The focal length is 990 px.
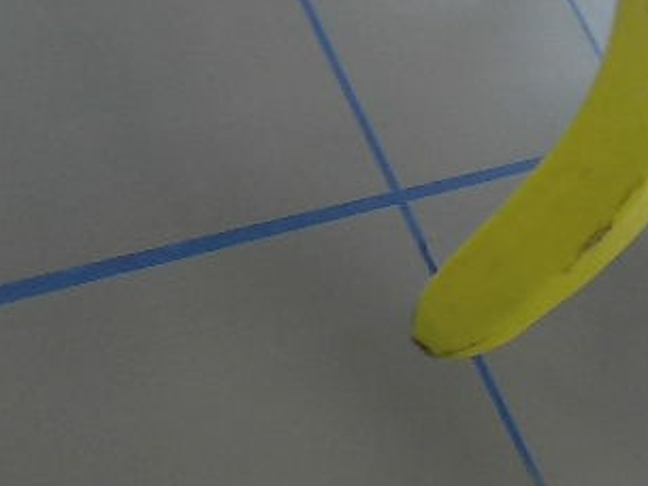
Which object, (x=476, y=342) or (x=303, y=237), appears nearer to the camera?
(x=476, y=342)

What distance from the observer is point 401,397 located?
64.3 centimetres

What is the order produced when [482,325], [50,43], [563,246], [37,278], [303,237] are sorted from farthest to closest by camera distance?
[303,237] > [50,43] > [37,278] > [482,325] > [563,246]

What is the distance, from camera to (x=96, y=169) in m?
0.578

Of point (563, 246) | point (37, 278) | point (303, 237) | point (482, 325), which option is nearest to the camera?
point (563, 246)

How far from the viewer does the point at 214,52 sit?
0.676m

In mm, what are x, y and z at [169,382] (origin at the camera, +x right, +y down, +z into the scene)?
(-83, 75, 546)

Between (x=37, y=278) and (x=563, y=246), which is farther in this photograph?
(x=37, y=278)

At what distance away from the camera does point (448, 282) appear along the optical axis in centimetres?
35.0

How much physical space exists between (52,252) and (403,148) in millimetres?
308

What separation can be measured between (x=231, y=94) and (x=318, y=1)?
146 millimetres

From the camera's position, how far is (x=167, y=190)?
0.601 meters

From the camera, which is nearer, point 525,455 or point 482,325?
point 482,325

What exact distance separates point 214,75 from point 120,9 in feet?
0.233

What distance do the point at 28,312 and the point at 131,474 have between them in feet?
0.316

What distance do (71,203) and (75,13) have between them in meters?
0.133

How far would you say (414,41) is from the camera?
0.823m

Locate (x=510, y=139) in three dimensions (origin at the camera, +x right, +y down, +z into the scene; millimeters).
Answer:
(162, -90, 850)

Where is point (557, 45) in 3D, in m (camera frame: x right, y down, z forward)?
(0.234, -0.198, 0.974)

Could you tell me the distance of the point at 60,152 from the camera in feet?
1.868

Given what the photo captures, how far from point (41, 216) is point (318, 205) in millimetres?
195

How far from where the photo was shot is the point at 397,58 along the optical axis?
79.8 centimetres

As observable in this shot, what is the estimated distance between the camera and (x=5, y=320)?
50.7 cm
